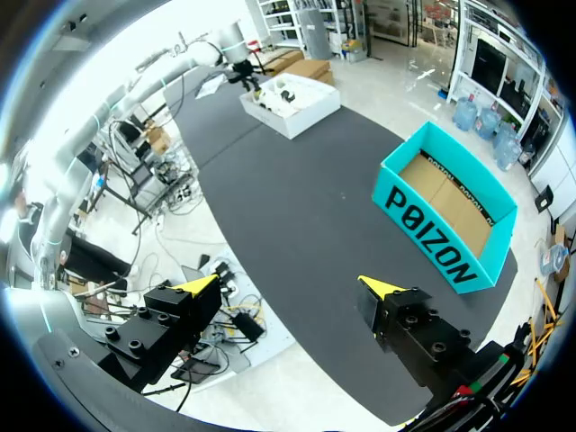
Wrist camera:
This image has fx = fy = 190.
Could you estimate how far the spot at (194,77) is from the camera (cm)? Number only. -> 162.7
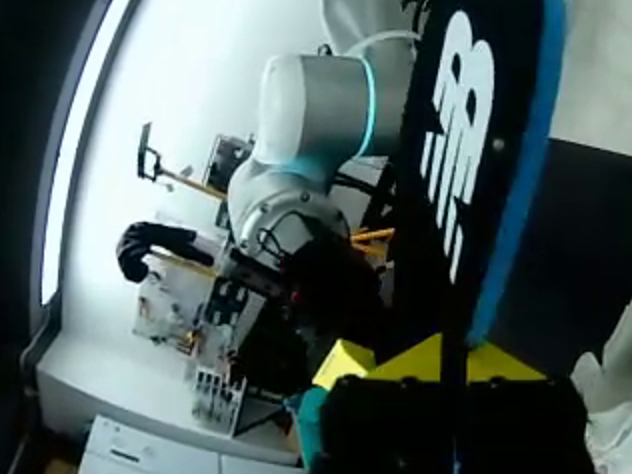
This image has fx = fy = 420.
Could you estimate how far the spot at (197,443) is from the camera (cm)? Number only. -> 337.9
